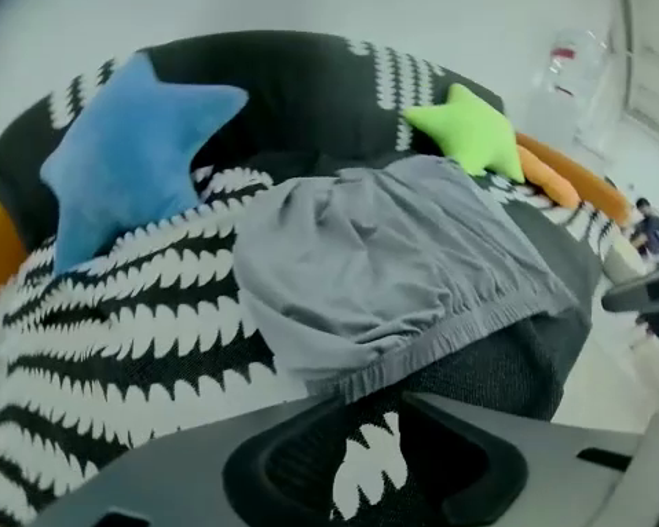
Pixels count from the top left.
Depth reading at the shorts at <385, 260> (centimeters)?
about 15.2 centimeters
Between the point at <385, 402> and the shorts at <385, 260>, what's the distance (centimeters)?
about 10.2 centimeters
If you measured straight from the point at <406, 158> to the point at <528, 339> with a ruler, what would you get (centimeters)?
about 43.3 centimeters
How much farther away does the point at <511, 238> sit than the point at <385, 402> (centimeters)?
about 8.4 centimeters
